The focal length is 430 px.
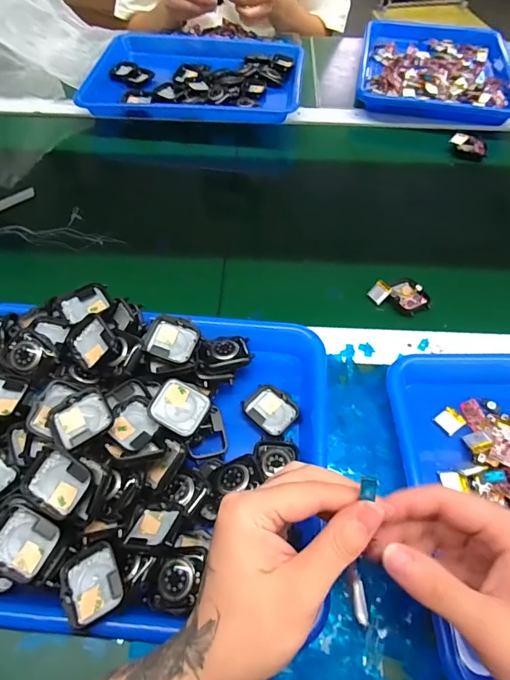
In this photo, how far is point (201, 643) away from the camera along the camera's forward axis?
0.675 ft

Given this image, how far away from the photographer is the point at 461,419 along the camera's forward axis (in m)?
0.37

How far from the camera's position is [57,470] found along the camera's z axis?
0.30 meters

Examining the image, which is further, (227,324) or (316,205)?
(316,205)

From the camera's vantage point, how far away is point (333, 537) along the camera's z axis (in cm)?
21.4

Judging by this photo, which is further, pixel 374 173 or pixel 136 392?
pixel 374 173

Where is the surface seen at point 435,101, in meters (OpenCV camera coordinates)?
(0.272, -0.358, 0.647)

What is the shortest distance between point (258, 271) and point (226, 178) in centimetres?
65.7

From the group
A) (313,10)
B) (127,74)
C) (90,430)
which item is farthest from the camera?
(313,10)

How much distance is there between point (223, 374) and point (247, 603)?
0.20 metres

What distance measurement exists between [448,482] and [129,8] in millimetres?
1030

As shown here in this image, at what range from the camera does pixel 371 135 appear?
702 millimetres

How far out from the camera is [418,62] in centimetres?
72.2

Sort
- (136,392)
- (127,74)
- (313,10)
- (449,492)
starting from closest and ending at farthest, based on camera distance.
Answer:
(449,492) → (136,392) → (127,74) → (313,10)

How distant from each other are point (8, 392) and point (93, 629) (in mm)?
183

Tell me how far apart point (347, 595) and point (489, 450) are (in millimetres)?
156

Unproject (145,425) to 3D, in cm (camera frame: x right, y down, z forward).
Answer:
(-8.6, 6.7, 33.5)

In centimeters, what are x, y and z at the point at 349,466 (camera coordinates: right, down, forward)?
(7.8, 10.5, 35.5)

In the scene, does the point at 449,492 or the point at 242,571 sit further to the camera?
the point at 449,492

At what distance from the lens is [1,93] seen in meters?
0.69

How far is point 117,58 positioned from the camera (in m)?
0.70

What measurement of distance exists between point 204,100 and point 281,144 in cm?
14.0

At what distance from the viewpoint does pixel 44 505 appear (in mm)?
291
